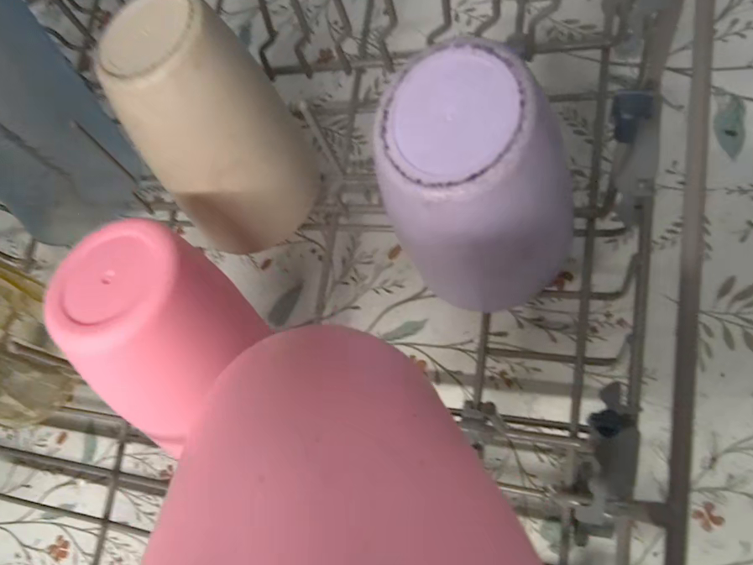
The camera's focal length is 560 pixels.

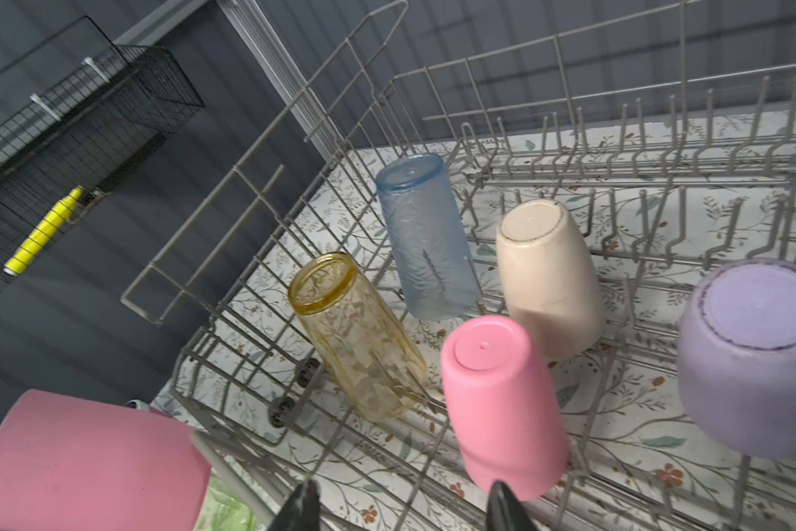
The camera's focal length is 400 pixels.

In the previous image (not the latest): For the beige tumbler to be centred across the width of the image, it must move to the right.
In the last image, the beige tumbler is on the right.
